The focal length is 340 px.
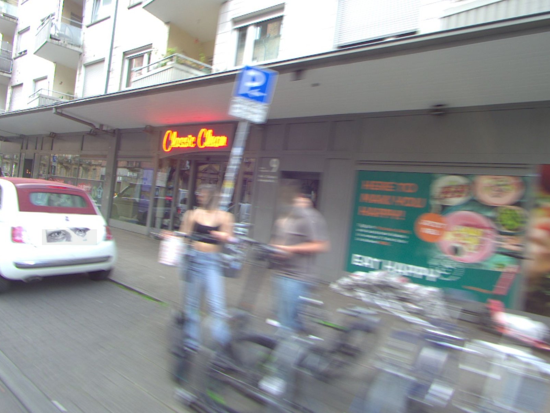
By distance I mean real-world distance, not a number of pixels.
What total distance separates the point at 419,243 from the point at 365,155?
75.2 inches

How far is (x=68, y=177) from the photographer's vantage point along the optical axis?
14222 mm

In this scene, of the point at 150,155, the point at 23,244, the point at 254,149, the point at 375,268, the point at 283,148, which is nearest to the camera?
the point at 23,244

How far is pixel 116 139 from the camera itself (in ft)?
39.4

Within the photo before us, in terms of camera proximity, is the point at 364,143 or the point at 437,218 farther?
the point at 364,143

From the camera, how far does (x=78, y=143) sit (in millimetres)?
13930

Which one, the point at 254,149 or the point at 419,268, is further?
the point at 254,149

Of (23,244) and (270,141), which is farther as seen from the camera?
(270,141)

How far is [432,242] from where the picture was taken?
5.83 m

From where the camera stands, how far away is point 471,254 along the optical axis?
548cm

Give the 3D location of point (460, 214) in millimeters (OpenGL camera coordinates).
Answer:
(3074, -128, -5619)

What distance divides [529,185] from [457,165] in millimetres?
1035

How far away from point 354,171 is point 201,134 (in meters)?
4.59

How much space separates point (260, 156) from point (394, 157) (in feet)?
10.6

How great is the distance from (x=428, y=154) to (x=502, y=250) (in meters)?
1.90

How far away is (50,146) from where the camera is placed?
15585 mm

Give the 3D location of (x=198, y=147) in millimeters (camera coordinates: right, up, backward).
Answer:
(-2123, 1574, -9440)

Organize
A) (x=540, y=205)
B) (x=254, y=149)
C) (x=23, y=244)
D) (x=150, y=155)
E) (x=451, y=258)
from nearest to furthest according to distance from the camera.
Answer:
1. (x=23, y=244)
2. (x=540, y=205)
3. (x=451, y=258)
4. (x=254, y=149)
5. (x=150, y=155)

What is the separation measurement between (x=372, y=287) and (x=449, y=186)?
2.10 metres

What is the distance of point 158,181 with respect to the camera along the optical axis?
35.2ft

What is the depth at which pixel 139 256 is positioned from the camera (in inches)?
302

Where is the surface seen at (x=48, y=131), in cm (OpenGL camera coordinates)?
(-986, 314, -1490)

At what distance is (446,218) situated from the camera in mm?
5690
